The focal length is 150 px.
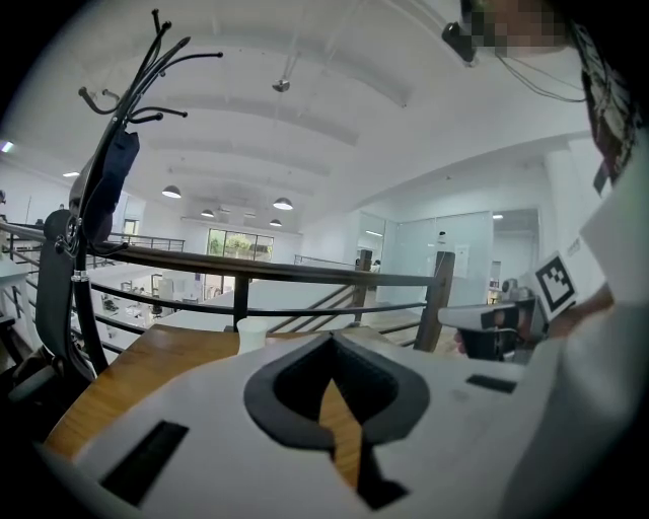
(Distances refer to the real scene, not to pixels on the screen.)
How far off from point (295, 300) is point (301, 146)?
3377 millimetres

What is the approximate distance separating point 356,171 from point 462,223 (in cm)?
241.5

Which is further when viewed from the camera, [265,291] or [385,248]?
[385,248]

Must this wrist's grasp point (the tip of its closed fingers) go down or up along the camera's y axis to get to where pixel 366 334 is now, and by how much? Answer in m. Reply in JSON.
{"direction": "down", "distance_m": 0.318}

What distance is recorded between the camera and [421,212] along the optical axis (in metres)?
3.303

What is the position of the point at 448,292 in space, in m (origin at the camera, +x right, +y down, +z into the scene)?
(1.203, 0.337, 1.240)

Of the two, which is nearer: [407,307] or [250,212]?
[407,307]

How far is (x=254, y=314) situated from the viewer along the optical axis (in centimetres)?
64.7

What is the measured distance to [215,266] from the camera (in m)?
0.552

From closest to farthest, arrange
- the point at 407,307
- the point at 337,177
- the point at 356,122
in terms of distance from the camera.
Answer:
the point at 407,307, the point at 356,122, the point at 337,177

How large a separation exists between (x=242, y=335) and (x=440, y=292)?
1.589 meters

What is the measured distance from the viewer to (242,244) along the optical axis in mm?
5317

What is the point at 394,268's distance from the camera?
4040 millimetres

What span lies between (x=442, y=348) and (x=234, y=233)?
6597mm

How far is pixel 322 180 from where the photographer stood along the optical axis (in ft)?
14.360

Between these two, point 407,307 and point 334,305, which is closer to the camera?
point 407,307

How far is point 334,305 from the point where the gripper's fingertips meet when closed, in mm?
2378

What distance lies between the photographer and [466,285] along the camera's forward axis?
2.282 metres

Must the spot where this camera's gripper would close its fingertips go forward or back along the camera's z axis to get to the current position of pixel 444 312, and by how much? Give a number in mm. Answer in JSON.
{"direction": "forward", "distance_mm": 59}

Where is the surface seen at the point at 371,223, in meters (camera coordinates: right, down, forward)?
(1.233, -0.928, 3.939)

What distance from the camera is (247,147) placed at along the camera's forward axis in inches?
120.82

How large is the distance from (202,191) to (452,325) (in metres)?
7.063

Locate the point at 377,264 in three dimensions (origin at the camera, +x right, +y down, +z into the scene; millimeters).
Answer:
(1425, 163, 4045)

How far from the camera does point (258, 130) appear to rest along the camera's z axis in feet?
8.355

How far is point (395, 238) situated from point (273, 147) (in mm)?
4032

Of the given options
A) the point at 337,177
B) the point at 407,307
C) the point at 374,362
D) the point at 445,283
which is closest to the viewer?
the point at 374,362

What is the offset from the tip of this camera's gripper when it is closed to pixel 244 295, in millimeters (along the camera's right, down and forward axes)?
(-366, 113, 513)
